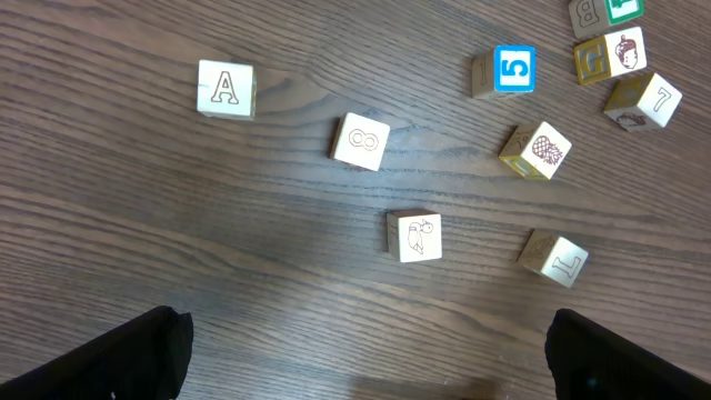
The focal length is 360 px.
Of the owl cube seen at (537, 149) and the white-faced cube seen at (226, 79), the manipulator's fingertips sit nearer to the white-faced cube.
